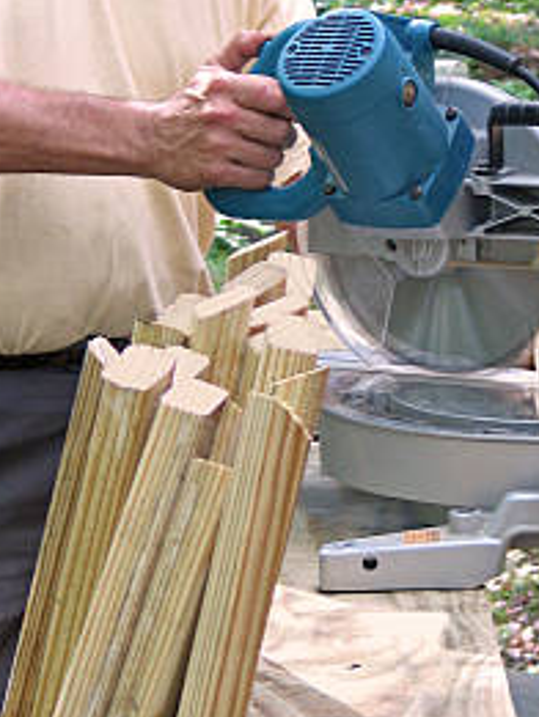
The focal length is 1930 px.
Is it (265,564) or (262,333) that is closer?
(265,564)

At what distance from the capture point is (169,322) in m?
2.04

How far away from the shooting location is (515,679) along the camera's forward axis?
186 inches

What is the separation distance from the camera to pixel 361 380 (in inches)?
108

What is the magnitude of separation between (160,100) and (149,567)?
80cm

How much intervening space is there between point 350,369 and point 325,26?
28.7 inches

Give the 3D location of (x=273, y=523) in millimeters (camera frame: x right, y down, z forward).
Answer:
(4, 140, 1647)

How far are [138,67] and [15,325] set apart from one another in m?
0.36

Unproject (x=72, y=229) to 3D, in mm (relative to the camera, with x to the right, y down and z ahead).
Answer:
(-240, -158, 2357)

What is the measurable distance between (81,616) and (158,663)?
0.28 metres

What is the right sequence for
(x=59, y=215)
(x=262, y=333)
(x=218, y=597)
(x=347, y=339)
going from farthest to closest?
1. (x=347, y=339)
2. (x=59, y=215)
3. (x=262, y=333)
4. (x=218, y=597)

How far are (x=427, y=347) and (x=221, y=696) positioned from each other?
3.76ft

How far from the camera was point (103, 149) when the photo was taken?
2.13 meters

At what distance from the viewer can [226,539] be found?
1641 millimetres

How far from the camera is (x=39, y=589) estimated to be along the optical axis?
201 cm

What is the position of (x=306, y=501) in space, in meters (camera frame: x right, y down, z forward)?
(0.05, 0.20, 2.68)

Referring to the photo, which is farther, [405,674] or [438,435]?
[438,435]

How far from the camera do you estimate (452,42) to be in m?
2.30

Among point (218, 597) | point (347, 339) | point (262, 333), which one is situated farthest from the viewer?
point (347, 339)

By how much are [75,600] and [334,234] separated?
810 millimetres

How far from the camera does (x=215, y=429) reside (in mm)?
1733

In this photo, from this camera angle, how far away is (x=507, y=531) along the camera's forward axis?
92.3 inches

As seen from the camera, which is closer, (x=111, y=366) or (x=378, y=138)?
(x=111, y=366)
